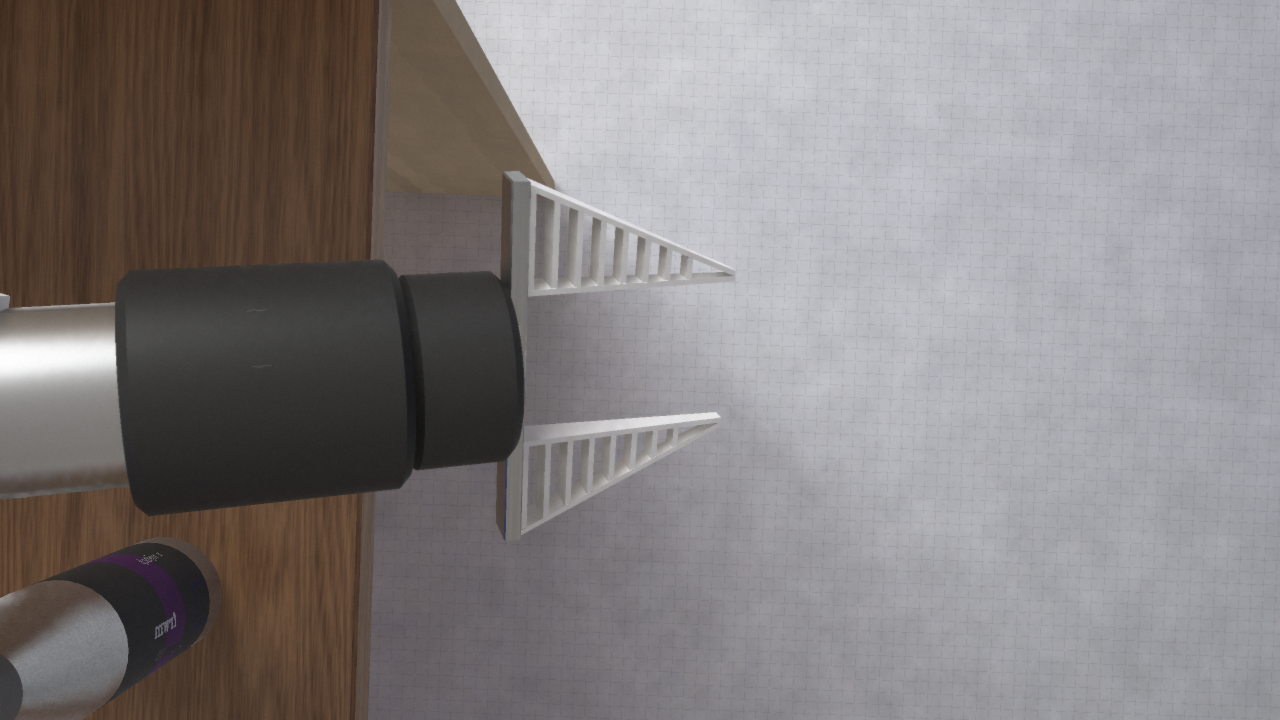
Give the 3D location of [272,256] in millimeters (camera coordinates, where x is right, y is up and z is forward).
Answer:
(-168, 47, 519)

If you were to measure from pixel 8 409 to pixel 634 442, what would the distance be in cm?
18.9

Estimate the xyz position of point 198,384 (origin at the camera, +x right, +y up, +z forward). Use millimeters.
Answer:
(-118, -7, 303)

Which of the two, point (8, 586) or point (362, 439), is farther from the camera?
point (8, 586)

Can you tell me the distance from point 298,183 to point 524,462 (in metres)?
0.217

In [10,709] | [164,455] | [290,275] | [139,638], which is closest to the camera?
[164,455]

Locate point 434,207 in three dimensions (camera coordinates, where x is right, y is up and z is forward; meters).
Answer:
(-0.254, 0.188, 1.403)

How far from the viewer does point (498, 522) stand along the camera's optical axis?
0.391 meters

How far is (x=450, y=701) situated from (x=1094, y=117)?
1.074 metres

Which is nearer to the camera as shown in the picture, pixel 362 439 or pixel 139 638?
pixel 362 439

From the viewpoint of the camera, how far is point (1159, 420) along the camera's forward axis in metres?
1.405

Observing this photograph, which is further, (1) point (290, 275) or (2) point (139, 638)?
(2) point (139, 638)

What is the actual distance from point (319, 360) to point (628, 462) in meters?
0.123

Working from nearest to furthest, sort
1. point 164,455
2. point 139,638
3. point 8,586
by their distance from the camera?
point 164,455 < point 139,638 < point 8,586

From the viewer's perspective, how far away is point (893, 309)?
1.403 metres

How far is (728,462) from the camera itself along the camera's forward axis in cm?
140.7

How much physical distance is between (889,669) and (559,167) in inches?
29.27

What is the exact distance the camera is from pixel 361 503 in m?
0.523

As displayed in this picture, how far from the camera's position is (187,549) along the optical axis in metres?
0.513

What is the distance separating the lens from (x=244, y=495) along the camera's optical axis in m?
0.324

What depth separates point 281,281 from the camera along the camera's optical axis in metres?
0.324

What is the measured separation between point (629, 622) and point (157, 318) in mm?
1161

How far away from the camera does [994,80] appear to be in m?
1.399
